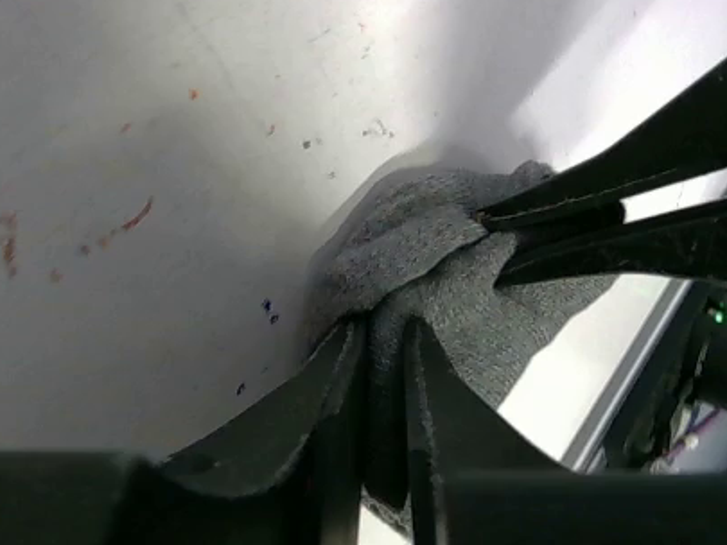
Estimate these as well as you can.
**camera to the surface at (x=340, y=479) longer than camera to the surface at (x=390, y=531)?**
No.

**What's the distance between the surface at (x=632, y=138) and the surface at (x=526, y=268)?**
1.5 in.

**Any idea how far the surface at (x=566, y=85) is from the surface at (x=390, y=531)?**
5.5 in.

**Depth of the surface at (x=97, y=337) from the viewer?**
4.4 in.

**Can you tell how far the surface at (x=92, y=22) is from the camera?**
3.8 in.

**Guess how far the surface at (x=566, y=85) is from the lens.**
8.0 in.

